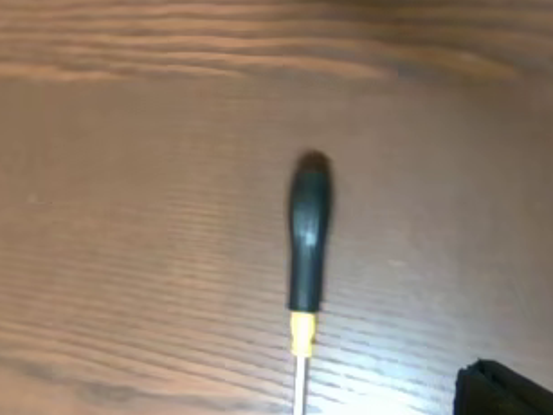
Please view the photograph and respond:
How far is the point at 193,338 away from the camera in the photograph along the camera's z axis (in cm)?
34.6

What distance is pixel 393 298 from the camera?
12.72 inches

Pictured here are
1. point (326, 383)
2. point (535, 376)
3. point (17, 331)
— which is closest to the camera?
point (535, 376)

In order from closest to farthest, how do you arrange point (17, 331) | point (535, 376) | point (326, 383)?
1. point (535, 376)
2. point (326, 383)
3. point (17, 331)

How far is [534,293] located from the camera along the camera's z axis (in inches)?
12.22

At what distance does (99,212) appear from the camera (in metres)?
0.357

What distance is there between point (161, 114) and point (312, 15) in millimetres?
104

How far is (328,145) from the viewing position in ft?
1.075

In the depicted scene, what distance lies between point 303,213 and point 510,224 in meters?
0.100

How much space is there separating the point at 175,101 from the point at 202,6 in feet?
0.192

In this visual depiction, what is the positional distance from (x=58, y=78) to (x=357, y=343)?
243mm

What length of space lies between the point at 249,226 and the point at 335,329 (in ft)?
0.238

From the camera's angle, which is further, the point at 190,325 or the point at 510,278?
the point at 190,325

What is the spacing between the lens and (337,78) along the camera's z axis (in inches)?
12.83

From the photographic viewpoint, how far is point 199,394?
34.7 cm

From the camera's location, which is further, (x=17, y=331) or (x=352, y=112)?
(x=17, y=331)

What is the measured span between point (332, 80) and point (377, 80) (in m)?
0.023

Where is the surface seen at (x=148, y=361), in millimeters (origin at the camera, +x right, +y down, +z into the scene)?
(-79, 94, 353)

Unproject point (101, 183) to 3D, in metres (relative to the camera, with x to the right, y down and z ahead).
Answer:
(-0.110, -0.015, 0.356)

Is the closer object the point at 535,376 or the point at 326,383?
the point at 535,376

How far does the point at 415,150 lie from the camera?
319 millimetres

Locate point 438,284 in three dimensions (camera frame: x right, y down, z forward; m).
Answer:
(0.080, 0.038, 0.319)

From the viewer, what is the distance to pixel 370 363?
1.071 ft
